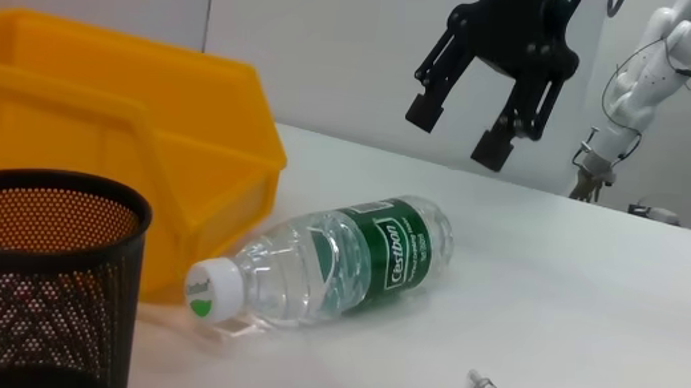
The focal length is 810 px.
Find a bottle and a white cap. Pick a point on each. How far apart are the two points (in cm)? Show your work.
Bottle: pixel (320, 265), depth ≈ 45.3 cm
White cap: pixel (214, 291), depth ≈ 41.3 cm
Gap across the image ≈ 5.0 cm
Depth gap = 45.3 - 41.3 = 4.0 cm
Straight-line distance = √(gap across the image² + depth gap²) = √(5.0² + 4.0²) = 6.4 cm
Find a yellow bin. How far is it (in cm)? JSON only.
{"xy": [173, 122], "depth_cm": 55.6}
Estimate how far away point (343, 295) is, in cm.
46.4
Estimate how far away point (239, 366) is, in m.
0.42
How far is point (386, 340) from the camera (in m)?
0.47
